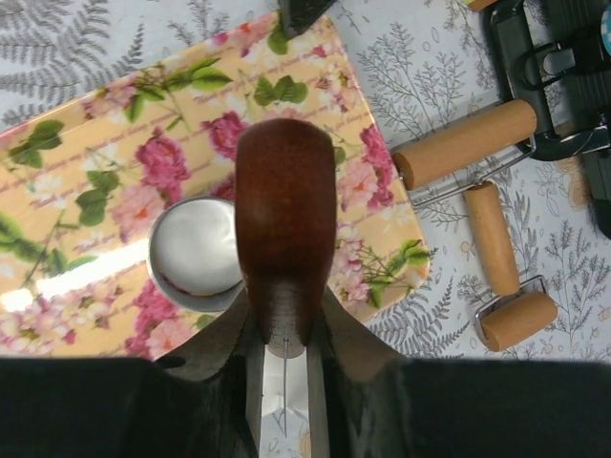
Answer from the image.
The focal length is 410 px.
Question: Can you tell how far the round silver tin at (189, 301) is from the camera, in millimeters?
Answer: 248 mm.

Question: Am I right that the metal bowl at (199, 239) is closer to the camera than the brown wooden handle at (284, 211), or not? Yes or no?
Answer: No.

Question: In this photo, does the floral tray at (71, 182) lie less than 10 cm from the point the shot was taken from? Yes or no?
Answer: No.

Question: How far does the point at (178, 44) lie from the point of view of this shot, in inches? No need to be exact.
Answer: 10 in.

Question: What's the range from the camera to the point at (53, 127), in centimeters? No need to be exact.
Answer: 23 cm.

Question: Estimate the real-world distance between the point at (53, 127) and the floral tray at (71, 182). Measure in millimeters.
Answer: 33 mm.

